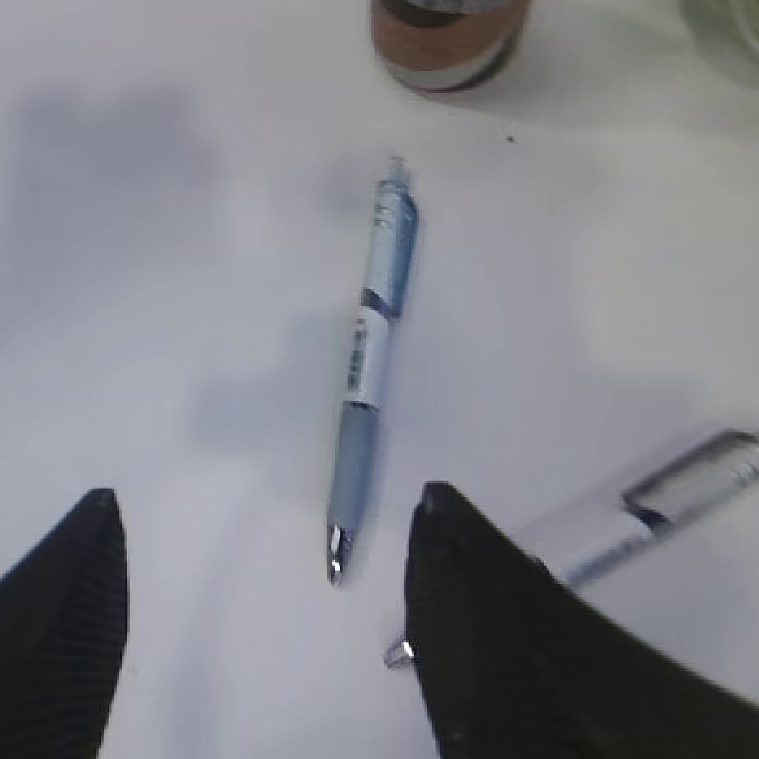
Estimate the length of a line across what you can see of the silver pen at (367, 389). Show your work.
True size: about 15.6 cm
Opposite edges: (337, 583), (404, 162)
Size in the image = sqrt((404 - 337)^2 + (583 - 162)^2) = 426 px
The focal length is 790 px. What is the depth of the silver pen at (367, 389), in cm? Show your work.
Distance from the camera = focal length * true size / size in the image = 790 * 15.6 / 426 = 28.9 cm
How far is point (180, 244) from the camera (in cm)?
29.9
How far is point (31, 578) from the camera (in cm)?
9.0
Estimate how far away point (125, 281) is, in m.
0.296
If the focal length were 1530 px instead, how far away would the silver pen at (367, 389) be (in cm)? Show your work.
Distance from the camera = focal length * true size / size in the image = 1530 * 15.6 / 426 = 56.0 cm
